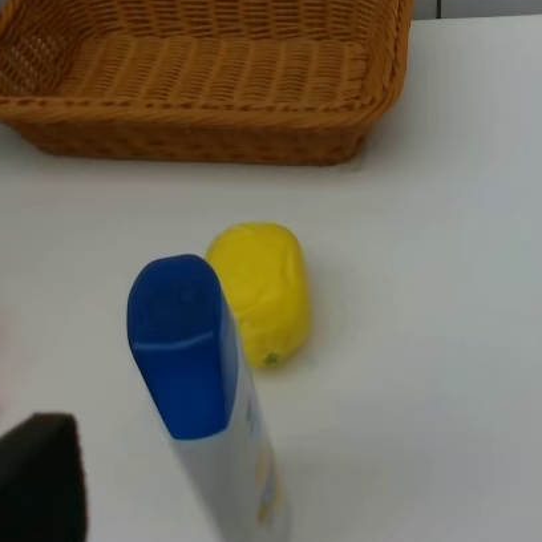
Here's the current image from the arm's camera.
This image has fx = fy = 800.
Operator: In the OpenGL convention, where the camera looks down the negative z axis, which object has the more negative z value, the lemon or the blue-capped bottle @ x=182, y=330?
A: the blue-capped bottle
B: the lemon
Robot: B: the lemon
Operator: If the lemon were moved across to the opposite side of the gripper, which way would it go in the image, right or left?
A: right
B: left
Robot: A: right
Operator: If I push the blue-capped bottle @ x=182, y=330 from its left side, will it move toward the centre or away from the centre of the photo?
A: away from the centre
B: toward the centre
Robot: B: toward the centre
Operator: Would an on-camera flash light the lemon more strongly than the blue-capped bottle @ x=182, y=330?
A: yes
B: no
Robot: B: no
